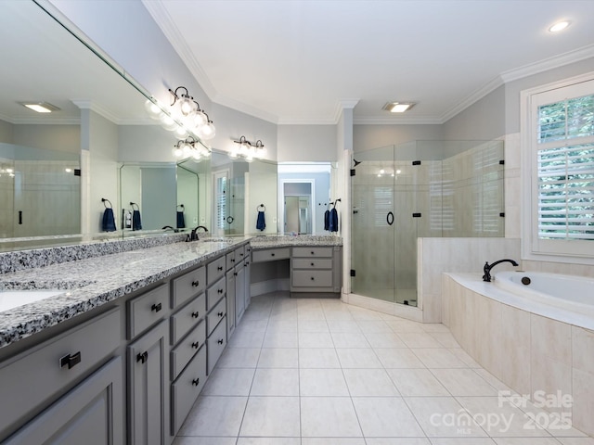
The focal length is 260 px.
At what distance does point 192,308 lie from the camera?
4.37 ft

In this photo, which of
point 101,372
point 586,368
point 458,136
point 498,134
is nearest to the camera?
point 101,372

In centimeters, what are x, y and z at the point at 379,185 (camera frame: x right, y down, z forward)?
(105, -47, 334)

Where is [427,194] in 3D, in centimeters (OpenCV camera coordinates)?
(155, -34, 311)

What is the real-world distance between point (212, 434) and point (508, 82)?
3842mm

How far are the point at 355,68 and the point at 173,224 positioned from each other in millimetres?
2301

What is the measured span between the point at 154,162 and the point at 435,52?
8.54 feet

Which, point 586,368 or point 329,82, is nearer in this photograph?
point 586,368

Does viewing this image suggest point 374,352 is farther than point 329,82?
No

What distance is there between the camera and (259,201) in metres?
3.69

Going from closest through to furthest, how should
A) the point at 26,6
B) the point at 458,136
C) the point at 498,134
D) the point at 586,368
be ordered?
the point at 26,6 < the point at 586,368 < the point at 498,134 < the point at 458,136

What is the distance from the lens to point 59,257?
114 centimetres

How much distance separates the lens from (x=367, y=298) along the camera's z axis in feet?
10.4

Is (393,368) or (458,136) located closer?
(393,368)

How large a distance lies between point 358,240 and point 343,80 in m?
1.89

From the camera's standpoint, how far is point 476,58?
8.09 feet

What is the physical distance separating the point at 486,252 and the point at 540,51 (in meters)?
1.88

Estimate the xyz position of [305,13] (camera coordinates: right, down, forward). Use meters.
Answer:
(0.06, -1.53, 1.91)

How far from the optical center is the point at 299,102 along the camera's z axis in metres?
3.29

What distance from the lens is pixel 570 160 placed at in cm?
231

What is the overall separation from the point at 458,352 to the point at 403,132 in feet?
9.75

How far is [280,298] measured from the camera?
3533 mm

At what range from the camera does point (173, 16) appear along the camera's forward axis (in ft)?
6.31
